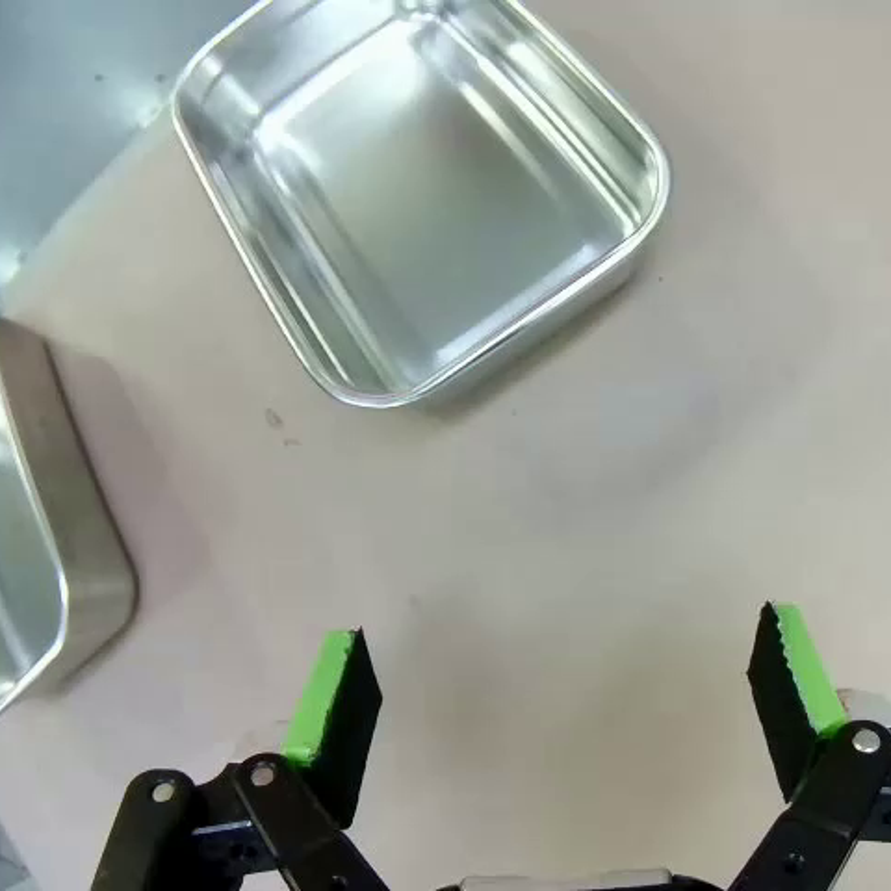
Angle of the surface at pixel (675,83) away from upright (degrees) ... 90°
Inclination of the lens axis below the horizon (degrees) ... 73°
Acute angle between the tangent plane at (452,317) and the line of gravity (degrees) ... 90°
